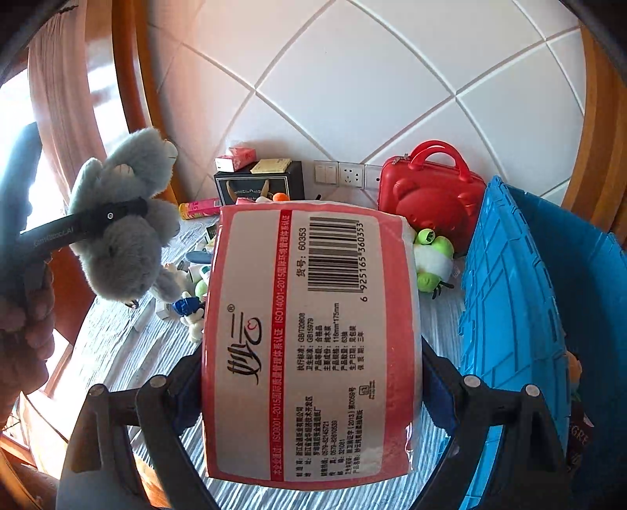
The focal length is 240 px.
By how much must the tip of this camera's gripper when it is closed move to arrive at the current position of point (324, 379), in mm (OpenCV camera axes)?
(3, 4, -49)

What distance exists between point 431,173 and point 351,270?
548mm

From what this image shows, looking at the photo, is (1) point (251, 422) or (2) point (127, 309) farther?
(2) point (127, 309)

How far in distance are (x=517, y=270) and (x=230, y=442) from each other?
1.011ft

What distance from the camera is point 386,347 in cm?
8.6

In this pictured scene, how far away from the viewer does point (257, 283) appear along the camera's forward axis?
0.299 feet

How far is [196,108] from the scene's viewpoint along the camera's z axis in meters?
0.692

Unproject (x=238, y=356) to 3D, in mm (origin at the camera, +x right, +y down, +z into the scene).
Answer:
(-27, 33, 81)

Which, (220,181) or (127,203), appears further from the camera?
(220,181)

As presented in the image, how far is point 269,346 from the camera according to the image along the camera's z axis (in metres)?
0.084

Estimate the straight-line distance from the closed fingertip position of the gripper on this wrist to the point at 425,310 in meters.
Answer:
0.464

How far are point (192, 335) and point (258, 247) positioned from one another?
19.06 inches

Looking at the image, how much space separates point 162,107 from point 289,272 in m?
1.111

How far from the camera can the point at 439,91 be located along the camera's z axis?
0.456 m

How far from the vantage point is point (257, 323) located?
0.086 m

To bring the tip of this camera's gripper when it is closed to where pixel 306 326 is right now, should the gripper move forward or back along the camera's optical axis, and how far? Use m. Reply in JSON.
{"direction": "back", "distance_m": 0.043}

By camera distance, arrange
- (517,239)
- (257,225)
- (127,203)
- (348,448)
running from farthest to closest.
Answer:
(517,239) → (127,203) → (257,225) → (348,448)

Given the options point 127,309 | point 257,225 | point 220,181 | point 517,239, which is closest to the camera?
point 257,225

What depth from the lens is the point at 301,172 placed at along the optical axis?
76.7cm

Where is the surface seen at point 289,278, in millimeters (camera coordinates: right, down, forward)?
(-9, 5, 92)

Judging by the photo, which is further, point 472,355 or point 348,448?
point 472,355

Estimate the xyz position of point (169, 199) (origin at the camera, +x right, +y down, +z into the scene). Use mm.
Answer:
(-647, -302, 926)

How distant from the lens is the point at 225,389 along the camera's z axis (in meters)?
0.077

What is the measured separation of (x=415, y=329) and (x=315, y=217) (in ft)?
0.206

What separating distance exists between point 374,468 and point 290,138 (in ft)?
2.666

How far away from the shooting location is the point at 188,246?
755 millimetres

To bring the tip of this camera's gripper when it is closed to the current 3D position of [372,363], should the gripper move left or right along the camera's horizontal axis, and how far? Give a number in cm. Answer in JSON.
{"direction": "right", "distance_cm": 2.1}
